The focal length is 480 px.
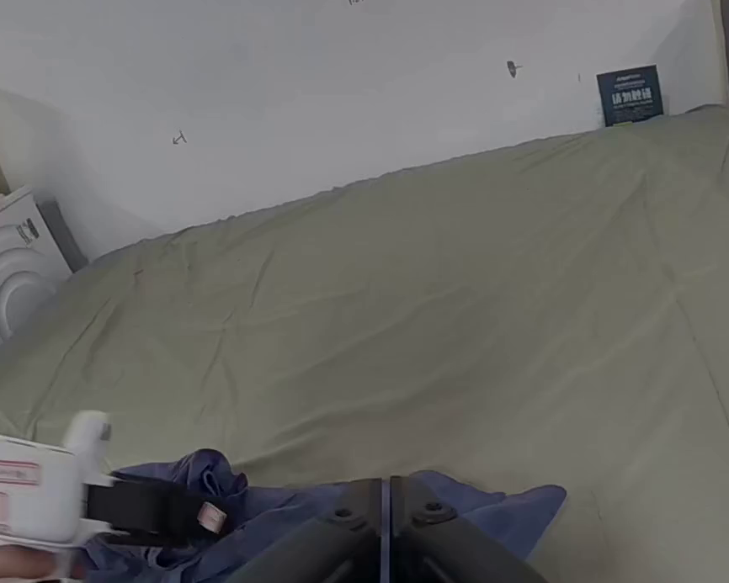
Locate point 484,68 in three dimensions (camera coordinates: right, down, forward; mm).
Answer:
(307, -577, 1124)

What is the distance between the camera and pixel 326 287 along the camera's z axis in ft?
2.46

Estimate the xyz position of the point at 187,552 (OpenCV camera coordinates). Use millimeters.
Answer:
(-142, 207, 328)

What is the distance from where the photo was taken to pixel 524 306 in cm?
54.6

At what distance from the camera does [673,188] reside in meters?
0.65

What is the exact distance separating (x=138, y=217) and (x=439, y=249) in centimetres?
120.7

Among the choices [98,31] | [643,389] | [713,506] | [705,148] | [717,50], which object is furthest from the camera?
[98,31]

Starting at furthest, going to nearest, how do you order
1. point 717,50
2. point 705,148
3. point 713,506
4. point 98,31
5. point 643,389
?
point 98,31 → point 717,50 → point 705,148 → point 643,389 → point 713,506

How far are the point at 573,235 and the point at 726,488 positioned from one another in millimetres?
434

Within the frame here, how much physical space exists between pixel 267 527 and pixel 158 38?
54.09 inches

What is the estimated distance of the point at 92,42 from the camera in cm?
122.4

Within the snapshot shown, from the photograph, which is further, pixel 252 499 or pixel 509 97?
pixel 509 97

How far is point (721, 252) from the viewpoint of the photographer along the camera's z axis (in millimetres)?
486

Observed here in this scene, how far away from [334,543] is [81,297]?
1308mm

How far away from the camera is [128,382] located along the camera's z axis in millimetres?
690

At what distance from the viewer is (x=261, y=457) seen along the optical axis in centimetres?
47.6

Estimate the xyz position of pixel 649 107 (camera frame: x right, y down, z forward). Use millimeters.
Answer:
(770, -500, 1084)

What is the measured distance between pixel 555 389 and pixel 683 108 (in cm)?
111.3

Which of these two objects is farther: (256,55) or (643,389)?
(256,55)

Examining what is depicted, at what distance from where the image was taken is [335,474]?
16.94 inches

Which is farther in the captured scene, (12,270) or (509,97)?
(12,270)

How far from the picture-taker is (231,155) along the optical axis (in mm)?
1355

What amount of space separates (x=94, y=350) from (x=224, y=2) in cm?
96.1
